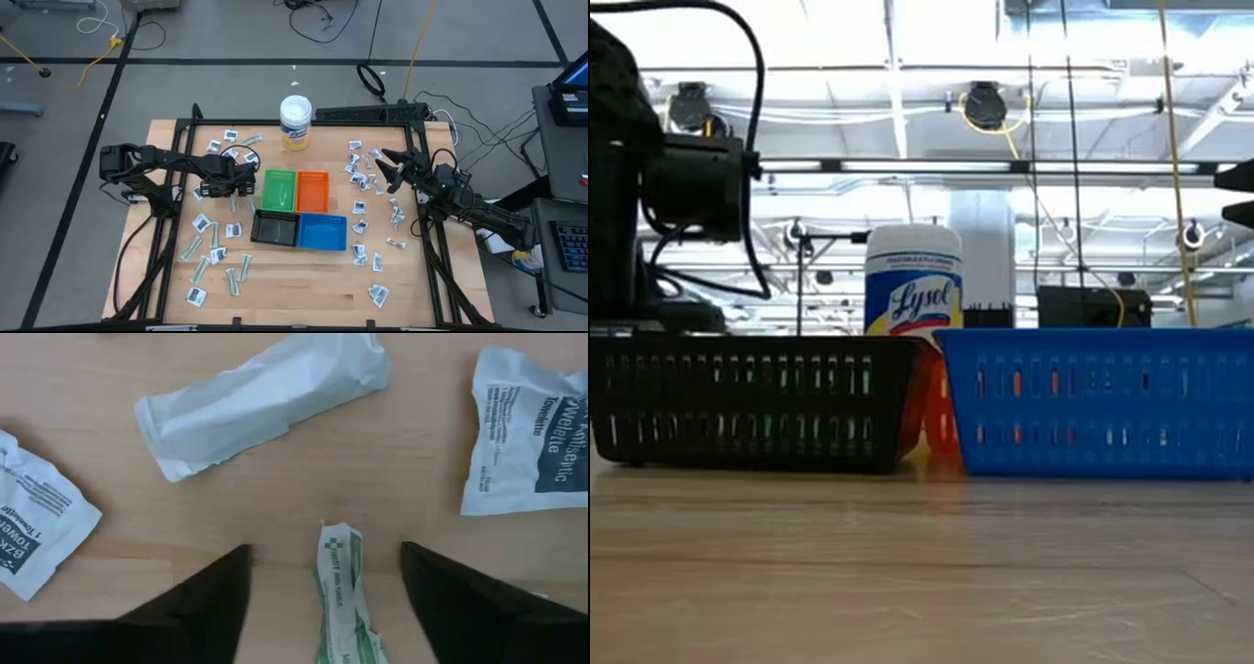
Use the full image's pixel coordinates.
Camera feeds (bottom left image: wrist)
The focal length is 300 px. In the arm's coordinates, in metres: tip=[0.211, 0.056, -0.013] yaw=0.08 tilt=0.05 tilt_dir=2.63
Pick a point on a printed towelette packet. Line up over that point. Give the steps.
Printed towelette packet: at (534, 428)
Where the gripper would land: (323, 553)
Error right in the image ≈ 0.064 m
Error up in the image ≈ 0.045 m
Image right, in the arm's axes = (cos(yaw), sin(yaw)) = (cos(0.08), sin(0.08)) = (0.997, 0.080)
Image up, in the arm's axes = (-sin(yaw), cos(yaw)) = (-0.080, 0.997)
Move = error right · image right + error up · image up = 0.064 · (0.997, 0.080) + 0.045 · (-0.080, 0.997) = (0.060, 0.050) m
New position = tip + move = (0.211, 0.056) + (0.060, 0.050) = (0.271, 0.106) m
Length of the move = √(0.060² + 0.050²) = 0.078 m
Already lined up (within 0.02 m)? 0.078 ≥ 0.02, so no
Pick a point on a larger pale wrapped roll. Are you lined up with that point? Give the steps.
Larger pale wrapped roll: at (262, 401)
Where the gripper would land: (323, 553)
Error right in the image ≈ -0.020 m
Error up in the image ≈ 0.054 m
Image right, in the arm's axes = (cos(yaw), sin(yaw)) = (cos(0.08), sin(0.08)) = (0.997, 0.080)
Image up, in the arm's axes = (-sin(yaw), cos(yaw)) = (-0.080, 0.997)
Move = error right · image right + error up · image up = -0.020 · (0.997, 0.080) + 0.054 · (-0.080, 0.997) = (-0.024, 0.052) m
New position = tip + move = (0.211, 0.056) + (-0.024, 0.052) = (0.187, 0.108) m
Length of the move = √((-0.024)² + 0.052²) = 0.057 m
Lined up (within 0.02 m)? 0.057 ≥ 0.02, so no
